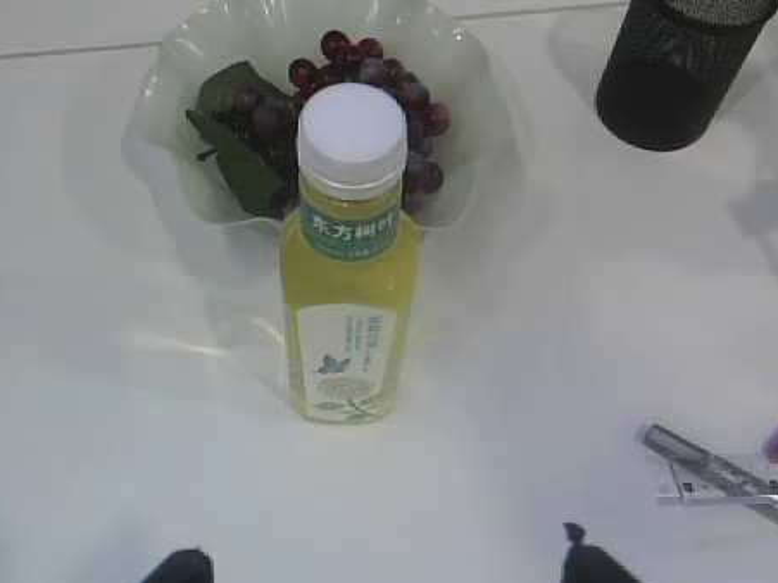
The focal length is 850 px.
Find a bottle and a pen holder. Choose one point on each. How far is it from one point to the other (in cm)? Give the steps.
Bottle: at (347, 240), depth ≈ 33.3 cm
Pen holder: at (677, 56), depth ≈ 51.0 cm
Gap across the image ≈ 23.7 cm
Depth gap = 51.0 − 33.3 = 17.7 cm
Straight-line distance = √(gap across the image² + depth gap²) = √(23.7² + 17.7²) = 29.6 cm
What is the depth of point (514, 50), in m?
0.610
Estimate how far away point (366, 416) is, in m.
0.461
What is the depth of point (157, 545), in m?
0.438
